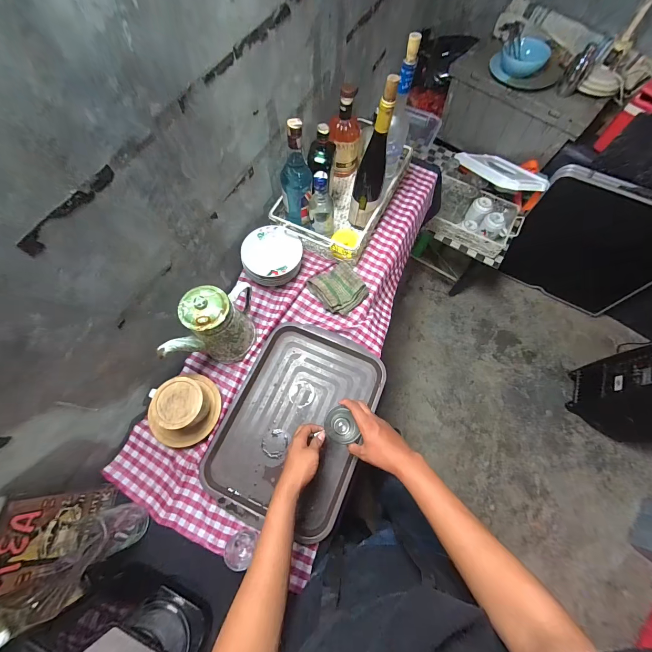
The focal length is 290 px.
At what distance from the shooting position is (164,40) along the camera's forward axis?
392 mm

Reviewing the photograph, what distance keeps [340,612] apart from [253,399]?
432 millimetres

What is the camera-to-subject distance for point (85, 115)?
0.349m

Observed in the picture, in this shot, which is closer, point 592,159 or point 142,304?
point 142,304

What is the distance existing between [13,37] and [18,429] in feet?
1.572

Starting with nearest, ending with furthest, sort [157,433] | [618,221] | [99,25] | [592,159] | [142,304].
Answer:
[99,25] < [142,304] < [157,433] < [592,159] < [618,221]

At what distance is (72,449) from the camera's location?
1.767ft

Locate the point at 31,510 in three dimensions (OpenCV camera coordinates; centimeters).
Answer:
(-47.6, 29.8, 47.6)

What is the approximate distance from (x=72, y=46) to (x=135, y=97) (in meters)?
0.078

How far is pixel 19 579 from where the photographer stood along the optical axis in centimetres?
45.0

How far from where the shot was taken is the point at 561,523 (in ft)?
4.101

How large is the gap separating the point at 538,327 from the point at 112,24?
1.918m

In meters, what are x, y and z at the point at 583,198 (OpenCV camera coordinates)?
(1.324, -0.655, 1.510)

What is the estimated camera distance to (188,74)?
443 millimetres

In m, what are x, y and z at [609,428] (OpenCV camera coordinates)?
(1.233, 0.445, 1.279)

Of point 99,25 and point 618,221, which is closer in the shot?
point 99,25

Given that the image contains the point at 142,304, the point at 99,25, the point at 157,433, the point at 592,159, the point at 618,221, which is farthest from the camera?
the point at 618,221

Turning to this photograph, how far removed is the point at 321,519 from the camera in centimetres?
59.8

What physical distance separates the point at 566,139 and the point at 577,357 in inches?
42.54

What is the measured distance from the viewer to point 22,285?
14.50 inches

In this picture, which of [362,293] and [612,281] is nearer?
[362,293]

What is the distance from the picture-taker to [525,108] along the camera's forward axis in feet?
3.908

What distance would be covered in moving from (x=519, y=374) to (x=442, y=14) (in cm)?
182.7
